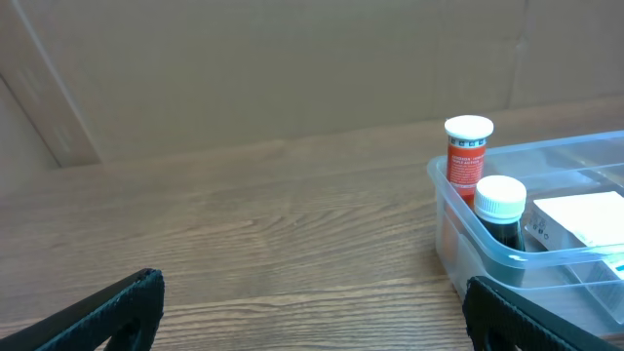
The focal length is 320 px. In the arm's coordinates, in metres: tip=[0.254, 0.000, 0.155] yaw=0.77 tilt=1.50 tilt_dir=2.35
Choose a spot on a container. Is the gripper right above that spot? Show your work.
Container: pixel (570, 166)
Going straight down, the gripper lands: below the picture
Error right in the picture ≈ 0.233 m
Error up in the picture ≈ 0.192 m
Picture right, in the arm's axes = (cos(yaw), sin(yaw)) = (cos(0.77), sin(0.77)) = (0.718, 0.696)
Picture up, in the arm's axes = (-sin(yaw), cos(yaw)) = (-0.696, 0.718)
Move = error right × picture right + error up × picture up = 0.233 × (0.718, 0.696) + 0.192 × (-0.696, 0.718) = (0.034, 0.300) m
New position = tip + move = (0.254, 0.000) + (0.034, 0.300) = (0.288, 0.300) m
Length of the move = √(0.034² + 0.300²) = 0.302 m
Lined up (within 0.02 m)? 0.302 ≥ 0.02, so no
